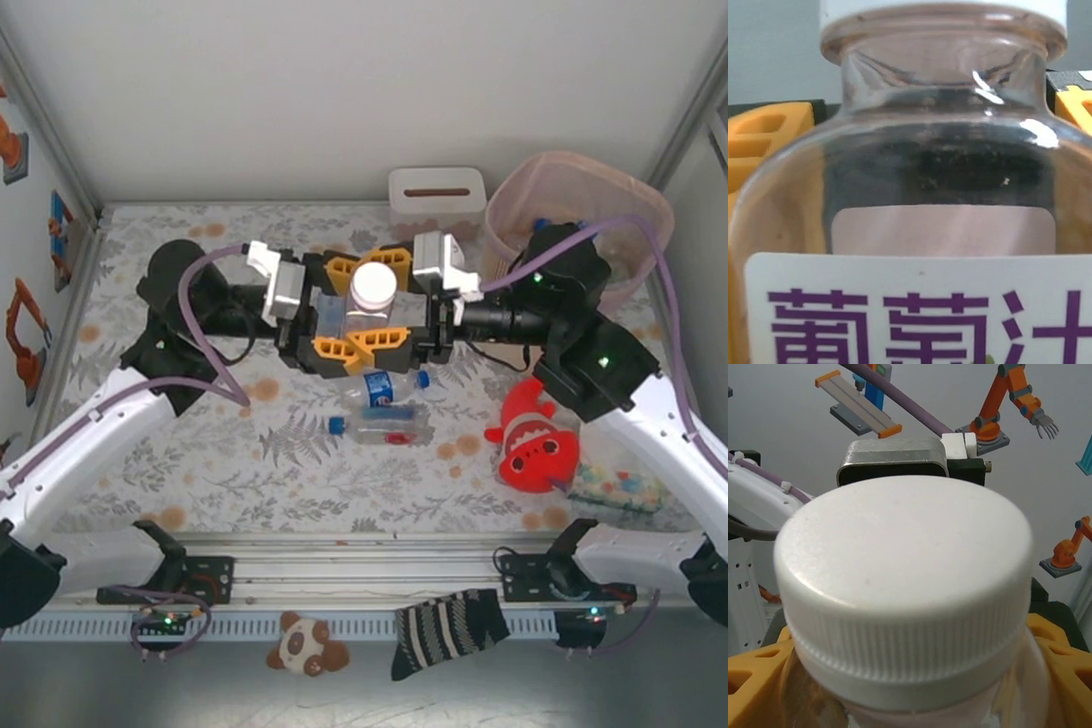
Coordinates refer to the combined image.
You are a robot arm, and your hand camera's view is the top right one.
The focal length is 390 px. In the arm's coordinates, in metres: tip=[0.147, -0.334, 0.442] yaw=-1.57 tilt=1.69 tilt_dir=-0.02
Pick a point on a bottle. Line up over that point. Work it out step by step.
Bottle: at (949, 255)
Going straight down, the gripper lands at: (943, 339)
Error right in the image ≈ 0.009 m
Error up in the image ≈ -0.031 m (measured parallel to the ground, though from here the point appears above the landing spot)
Image right, in the arm's axes = (cos(yaw), sin(yaw)) = (cos(-1.57), sin(-1.57)) = (0.001, -1.000)
Image up, in the arm's axes = (-sin(yaw), cos(yaw)) = (1.000, 0.001)
Move = error right × image right + error up × image up = 0.009 × (0.001, -1.000) + (-0.031) × (1.000, 0.001) = (-0.031, -0.009) m
Goal = tip + move = (0.147, -0.334) + (-0.031, -0.009) = (0.116, -0.343) m
Length of the move = √((-0.031)² + (-0.009)²) = 0.032 m
Lined up before the move (within 0.02 m)? 0.032 ≥ 0.02, so no
